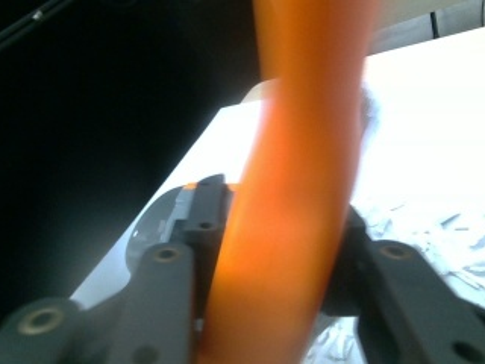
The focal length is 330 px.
* **viewer distance to the orange handle at [303, 152] (cm):** 8
* **estimated depth of the spot at pixel [23, 226] (cm):** 77
* **the spot at pixel [225, 322] distance from viewpoint (cm):** 8
* **range to the spot at pixel [136, 29] (cm):** 106
* **farther from viewpoint the spot at pixel [472, 220] vs the spot at pixel [262, 225]:** spot at pixel [472, 220]
